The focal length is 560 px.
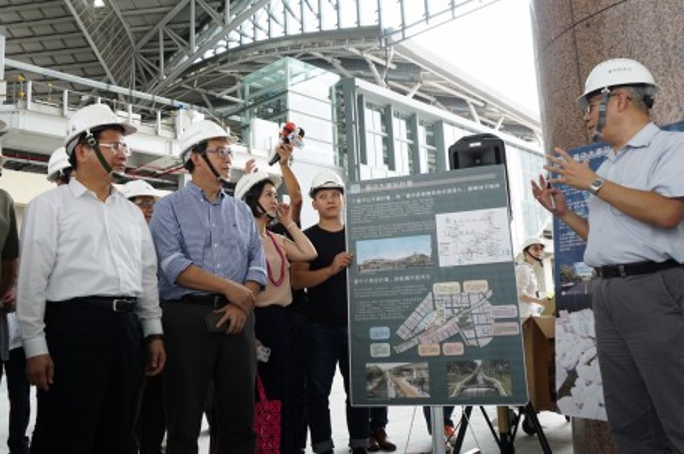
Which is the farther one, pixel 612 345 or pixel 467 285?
pixel 467 285

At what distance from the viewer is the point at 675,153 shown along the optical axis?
218 centimetres

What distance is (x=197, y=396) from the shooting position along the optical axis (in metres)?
2.48

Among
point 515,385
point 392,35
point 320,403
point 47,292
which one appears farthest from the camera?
point 392,35

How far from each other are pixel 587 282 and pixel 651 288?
1.03 meters

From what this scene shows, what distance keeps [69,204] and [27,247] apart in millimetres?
245

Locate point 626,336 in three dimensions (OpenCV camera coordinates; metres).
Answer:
(1.06, 0.41, 2.21)

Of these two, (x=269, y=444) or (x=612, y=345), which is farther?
(x=269, y=444)

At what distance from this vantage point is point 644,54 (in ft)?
10.1

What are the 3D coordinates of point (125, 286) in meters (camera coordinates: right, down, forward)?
(-0.89, 0.25, 2.26)

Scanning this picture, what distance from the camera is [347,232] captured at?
3222 mm

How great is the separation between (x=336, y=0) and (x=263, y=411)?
19361 millimetres

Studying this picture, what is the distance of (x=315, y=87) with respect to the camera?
1972 centimetres

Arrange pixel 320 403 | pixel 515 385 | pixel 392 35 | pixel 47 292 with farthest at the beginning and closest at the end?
pixel 392 35, pixel 320 403, pixel 515 385, pixel 47 292

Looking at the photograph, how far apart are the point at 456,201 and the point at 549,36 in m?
1.35

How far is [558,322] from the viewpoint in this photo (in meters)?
3.26

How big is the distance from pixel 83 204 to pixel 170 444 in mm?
1101

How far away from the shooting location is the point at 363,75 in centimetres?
2643

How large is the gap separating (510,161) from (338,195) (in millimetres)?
23282

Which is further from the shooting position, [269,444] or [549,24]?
[549,24]

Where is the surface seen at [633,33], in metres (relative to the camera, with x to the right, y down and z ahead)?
(1.54, -1.03, 3.12)

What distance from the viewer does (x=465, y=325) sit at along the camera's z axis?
2.92 metres

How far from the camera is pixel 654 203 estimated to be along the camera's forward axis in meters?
2.11
